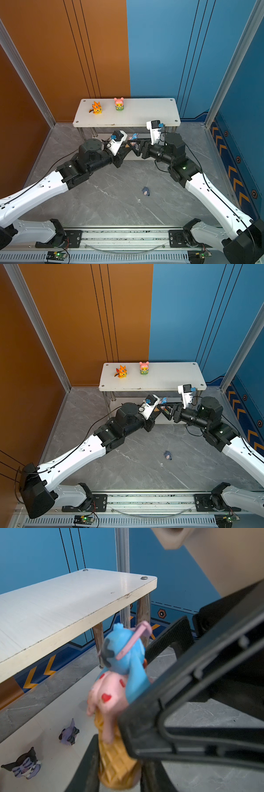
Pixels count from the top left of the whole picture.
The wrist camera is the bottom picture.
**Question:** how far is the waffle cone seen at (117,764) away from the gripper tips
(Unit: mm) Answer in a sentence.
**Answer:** The gap from the gripper tips to the waffle cone seen at (117,764) is around 30 mm.

